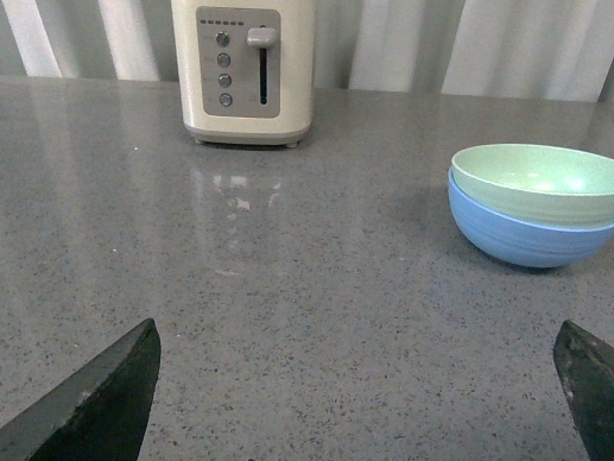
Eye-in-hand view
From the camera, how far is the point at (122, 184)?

47.6 centimetres

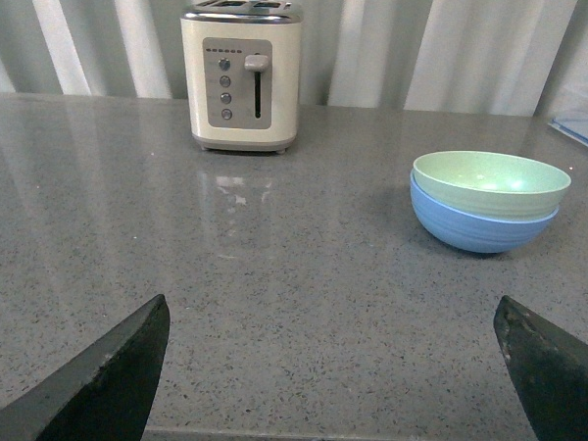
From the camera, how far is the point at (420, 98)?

79.2 centimetres

